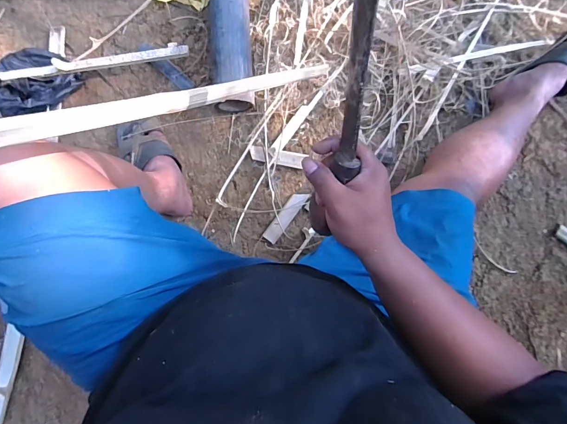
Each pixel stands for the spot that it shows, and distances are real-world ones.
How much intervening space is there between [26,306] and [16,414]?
66.7 cm

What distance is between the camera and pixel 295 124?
840 mm

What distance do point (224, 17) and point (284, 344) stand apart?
0.73m

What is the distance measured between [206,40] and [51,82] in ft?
1.21

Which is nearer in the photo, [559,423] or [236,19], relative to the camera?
[559,423]

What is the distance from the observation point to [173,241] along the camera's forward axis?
44.9 centimetres

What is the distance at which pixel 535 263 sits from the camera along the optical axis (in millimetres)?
851

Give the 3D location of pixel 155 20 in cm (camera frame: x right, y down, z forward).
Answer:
(-32.5, -48.8, 84.9)

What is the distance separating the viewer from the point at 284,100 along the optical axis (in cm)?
82.0

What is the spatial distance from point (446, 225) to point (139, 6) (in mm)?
877

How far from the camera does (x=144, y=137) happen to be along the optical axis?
0.80m

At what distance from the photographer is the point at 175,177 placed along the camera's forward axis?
75.0cm

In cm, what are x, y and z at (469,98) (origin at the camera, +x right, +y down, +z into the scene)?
(44.7, -27.8, 83.6)

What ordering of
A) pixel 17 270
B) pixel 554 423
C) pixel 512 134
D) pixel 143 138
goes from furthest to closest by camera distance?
pixel 143 138, pixel 512 134, pixel 17 270, pixel 554 423

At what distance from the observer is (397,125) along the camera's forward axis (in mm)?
828

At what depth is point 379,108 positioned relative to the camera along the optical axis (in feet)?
2.71

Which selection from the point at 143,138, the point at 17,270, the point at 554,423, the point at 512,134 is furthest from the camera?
the point at 143,138

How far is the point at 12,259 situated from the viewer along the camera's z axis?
0.35 metres

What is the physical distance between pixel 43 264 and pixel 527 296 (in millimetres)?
954

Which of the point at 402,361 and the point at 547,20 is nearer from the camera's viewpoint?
the point at 402,361

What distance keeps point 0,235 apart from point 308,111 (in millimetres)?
659

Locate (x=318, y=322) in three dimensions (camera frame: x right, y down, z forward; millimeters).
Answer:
(30, 94, 314)
